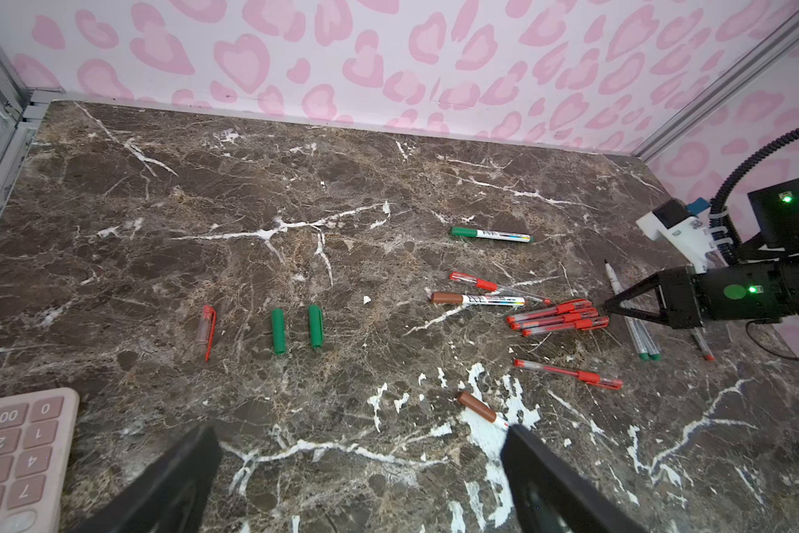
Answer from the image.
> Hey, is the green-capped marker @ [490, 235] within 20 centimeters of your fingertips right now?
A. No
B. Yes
A
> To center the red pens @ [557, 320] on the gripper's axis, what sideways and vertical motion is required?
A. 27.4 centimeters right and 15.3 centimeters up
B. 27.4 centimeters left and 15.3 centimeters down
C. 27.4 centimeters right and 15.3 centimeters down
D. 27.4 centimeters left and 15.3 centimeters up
C
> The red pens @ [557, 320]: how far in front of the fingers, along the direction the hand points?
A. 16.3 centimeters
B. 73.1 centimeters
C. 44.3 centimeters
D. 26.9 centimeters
D
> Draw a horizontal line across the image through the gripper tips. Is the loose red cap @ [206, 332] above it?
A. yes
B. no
A
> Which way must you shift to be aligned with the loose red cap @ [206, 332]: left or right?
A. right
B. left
B
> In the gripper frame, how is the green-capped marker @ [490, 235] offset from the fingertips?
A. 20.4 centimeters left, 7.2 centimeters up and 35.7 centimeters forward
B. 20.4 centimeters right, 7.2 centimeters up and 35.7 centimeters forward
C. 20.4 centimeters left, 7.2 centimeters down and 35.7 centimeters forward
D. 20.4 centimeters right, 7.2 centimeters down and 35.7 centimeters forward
D
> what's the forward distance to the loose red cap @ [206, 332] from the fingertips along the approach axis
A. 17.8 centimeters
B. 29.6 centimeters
A
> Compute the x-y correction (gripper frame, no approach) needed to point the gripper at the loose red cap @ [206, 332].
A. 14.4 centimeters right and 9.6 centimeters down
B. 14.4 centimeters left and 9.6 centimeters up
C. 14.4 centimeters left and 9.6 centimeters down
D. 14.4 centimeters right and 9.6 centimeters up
C
